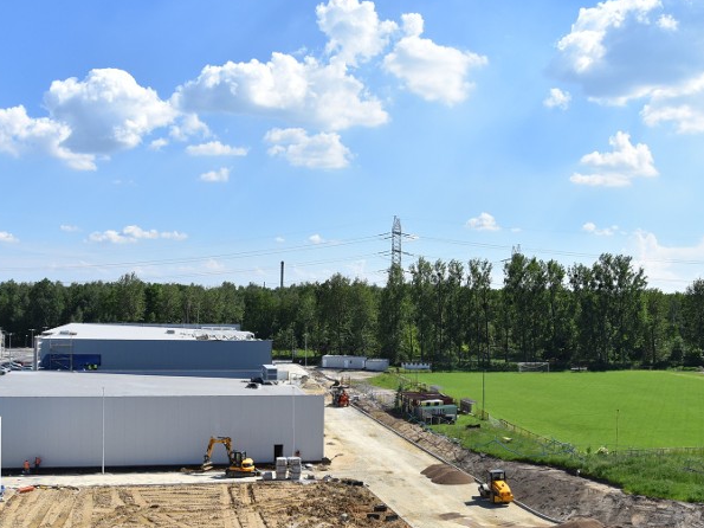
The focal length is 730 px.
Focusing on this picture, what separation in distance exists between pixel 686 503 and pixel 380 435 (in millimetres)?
22464

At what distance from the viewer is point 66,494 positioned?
32085 mm

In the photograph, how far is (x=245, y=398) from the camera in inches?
1531

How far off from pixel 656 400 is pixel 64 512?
51.4 m

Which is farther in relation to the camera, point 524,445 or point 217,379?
point 217,379

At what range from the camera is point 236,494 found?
32.5m

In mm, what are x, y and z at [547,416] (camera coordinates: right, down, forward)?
(14783, 11543, 54148)

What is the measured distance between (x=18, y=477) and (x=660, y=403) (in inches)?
1973

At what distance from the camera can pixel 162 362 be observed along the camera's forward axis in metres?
53.5

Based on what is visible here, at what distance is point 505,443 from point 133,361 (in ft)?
89.3

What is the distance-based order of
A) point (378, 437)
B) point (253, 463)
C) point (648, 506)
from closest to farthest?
point (648, 506) < point (253, 463) < point (378, 437)

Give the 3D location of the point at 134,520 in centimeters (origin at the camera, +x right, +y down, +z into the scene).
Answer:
(-829, 982, 2812)

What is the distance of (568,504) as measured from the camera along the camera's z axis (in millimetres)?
30370

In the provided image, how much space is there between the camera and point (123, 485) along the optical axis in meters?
33.7

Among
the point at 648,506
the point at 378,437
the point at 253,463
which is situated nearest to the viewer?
the point at 648,506

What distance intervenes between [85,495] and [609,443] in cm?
2908

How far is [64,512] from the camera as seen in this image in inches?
1154

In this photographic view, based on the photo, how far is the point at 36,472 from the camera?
36.5 metres

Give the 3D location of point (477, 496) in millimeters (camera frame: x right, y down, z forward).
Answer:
(5720, 10615, 32675)

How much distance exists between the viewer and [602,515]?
1134 inches

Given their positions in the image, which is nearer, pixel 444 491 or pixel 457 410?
pixel 444 491

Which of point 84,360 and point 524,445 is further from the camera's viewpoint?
point 84,360

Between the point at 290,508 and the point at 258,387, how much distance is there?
13.8 meters
